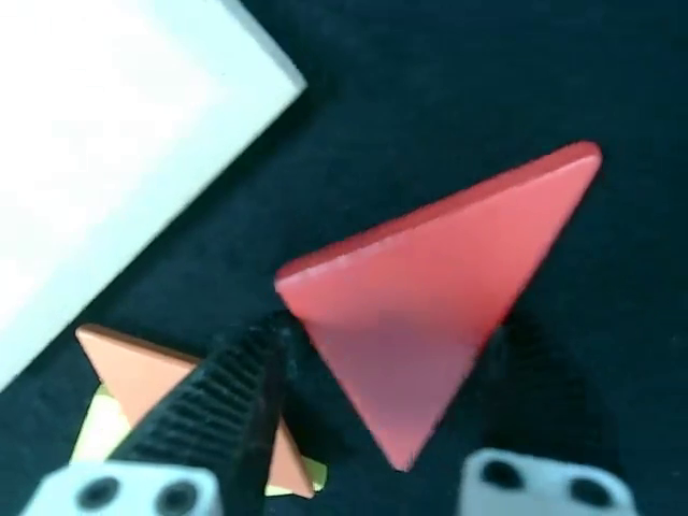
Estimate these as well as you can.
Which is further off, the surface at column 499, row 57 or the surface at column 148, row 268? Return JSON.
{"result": "surface at column 148, row 268"}
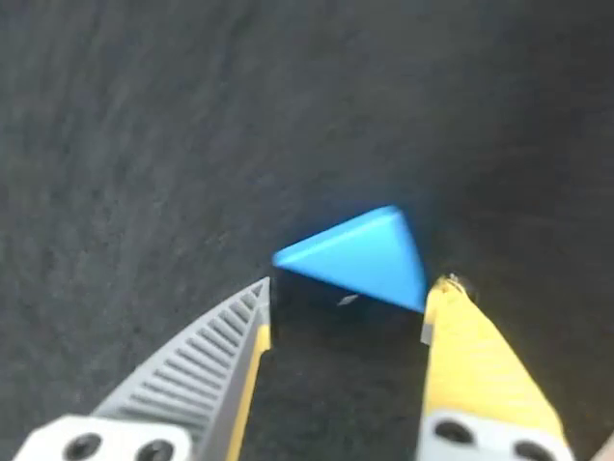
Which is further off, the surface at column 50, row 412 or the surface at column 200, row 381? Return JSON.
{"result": "surface at column 50, row 412"}
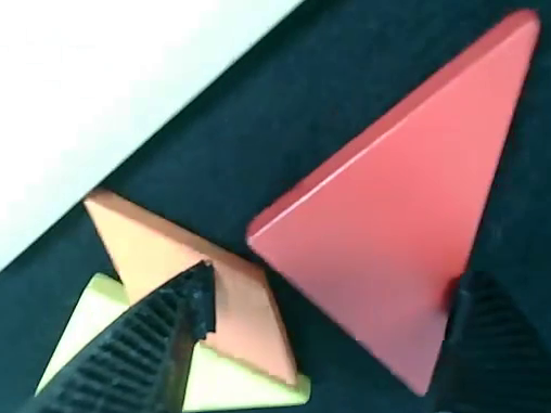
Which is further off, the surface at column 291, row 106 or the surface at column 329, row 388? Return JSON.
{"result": "surface at column 329, row 388"}
